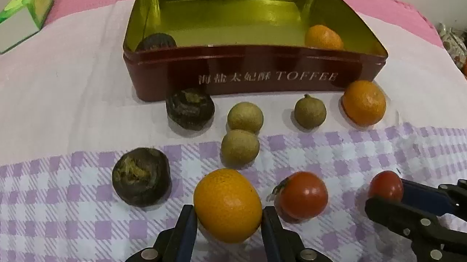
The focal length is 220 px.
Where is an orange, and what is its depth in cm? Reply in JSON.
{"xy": [227, 203], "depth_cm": 10.6}
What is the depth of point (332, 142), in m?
0.169
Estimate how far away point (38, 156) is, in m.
0.142
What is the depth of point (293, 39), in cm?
22.4
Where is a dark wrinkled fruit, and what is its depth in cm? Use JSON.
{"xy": [140, 175], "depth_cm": 12.1}
